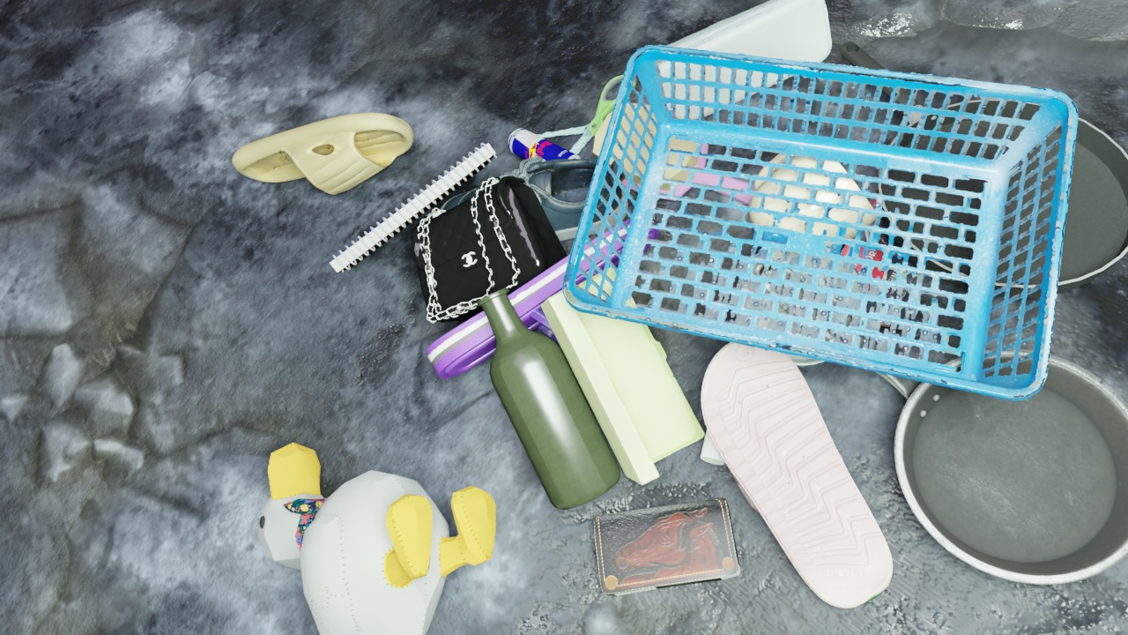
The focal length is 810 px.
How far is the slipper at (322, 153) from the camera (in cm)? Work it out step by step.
Edge pixels: (240, 173), (409, 125)
Actual size across the view: about 22.7 cm
Size in pixels = sqrt((409 - 240)^2 + (173 - 125)^2) = 176 px
Depth = focal length * actual size / size in pixels = 810 * 22.7 / 176 = 104.5 cm
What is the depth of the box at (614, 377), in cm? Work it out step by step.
Edge pixels: (560, 293), (655, 479)
Actual size across the view: about 19.0 cm
Size in pixels = sqrt((655 - 560)^2 + (479 - 293)^2) = 209 px
Depth = focal length * actual size / size in pixels = 810 * 19.0 / 209 = 73.6 cm
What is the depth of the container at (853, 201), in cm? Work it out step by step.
Edge pixels: (597, 162), (1060, 259)
Actual size across the view: about 39.9 cm
Size in pixels = sqrt((1060 - 597)^2 + (259 - 162)^2) = 473 px
Depth = focal length * actual size / size in pixels = 810 * 39.9 / 473 = 68.3 cm
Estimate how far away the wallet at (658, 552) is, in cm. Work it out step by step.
Edge pixels: (596, 557), (733, 536)
Actual size across the view: about 12.4 cm
Size in pixels = sqrt((733 - 596)^2 + (557 - 536)^2) = 139 px
Depth = focal length * actual size / size in pixels = 810 * 12.4 / 139 = 72.3 cm
